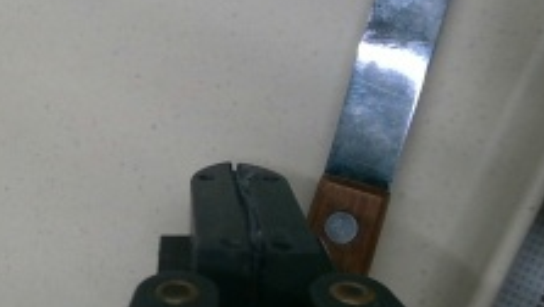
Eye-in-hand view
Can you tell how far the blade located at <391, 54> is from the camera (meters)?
about 0.117 m
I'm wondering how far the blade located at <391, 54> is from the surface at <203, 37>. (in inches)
about 1.6 in
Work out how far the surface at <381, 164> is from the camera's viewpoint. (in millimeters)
about 112 mm
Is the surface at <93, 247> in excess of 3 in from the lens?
yes
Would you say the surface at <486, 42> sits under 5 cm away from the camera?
no
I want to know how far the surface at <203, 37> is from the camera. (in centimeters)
about 12.4 cm
